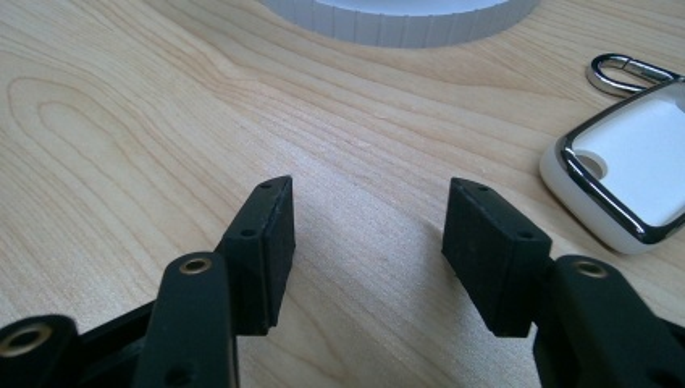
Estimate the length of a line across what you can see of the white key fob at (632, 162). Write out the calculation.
Physical span ~ 4.2 cm
Endpoints: (602, 111), (674, 232)
Span in pixels = sqrt((674 - 602)**2 + (232 - 111)**2) = 141 px
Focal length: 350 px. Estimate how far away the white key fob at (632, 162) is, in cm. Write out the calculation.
Depth = focal length * physical span / span in pixels = 350 * 4.2 / 141 = 10.4 cm
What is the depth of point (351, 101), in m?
0.14
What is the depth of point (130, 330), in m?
0.06
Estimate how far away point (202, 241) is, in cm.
10.9
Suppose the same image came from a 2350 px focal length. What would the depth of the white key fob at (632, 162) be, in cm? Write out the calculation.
Depth = focal length * physical span / span in pixels = 2350 * 4.2 / 141 = 70.0 cm
